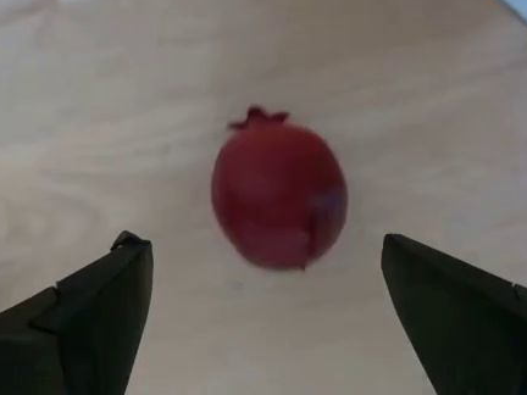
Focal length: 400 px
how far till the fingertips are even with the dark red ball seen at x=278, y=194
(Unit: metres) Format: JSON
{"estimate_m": 0.015}
